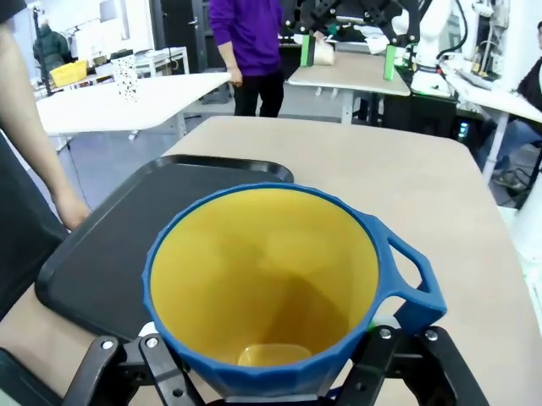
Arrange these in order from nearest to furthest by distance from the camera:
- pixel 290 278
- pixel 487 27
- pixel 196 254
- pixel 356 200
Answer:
pixel 196 254
pixel 290 278
pixel 356 200
pixel 487 27

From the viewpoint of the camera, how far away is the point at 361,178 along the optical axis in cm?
46.2

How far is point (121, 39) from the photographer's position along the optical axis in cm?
342.5

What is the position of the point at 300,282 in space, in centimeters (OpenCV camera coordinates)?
(1.5, 3.6, 14.9)

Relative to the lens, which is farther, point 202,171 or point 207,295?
point 202,171

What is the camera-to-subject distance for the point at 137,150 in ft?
8.859

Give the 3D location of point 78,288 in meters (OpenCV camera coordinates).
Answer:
(-0.219, 0.092, 0.295)

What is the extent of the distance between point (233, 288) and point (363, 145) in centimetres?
48.1

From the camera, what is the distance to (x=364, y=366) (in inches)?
3.12

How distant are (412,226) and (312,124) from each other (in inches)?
14.22

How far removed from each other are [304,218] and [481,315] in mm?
258

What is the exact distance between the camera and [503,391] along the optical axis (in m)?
0.180

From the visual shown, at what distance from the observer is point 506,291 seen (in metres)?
0.267

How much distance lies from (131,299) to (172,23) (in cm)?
522.7

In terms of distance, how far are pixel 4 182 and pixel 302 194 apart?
16.34 inches

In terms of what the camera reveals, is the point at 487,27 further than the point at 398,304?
Yes

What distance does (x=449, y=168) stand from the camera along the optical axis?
1.584ft

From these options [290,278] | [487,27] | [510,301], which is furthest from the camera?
[487,27]

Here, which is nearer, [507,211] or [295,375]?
[295,375]

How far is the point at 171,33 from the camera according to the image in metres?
4.311

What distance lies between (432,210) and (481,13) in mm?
2580

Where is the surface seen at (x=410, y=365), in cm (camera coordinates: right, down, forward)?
(4.9, 5.4, 8.9)

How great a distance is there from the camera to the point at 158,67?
3.367m
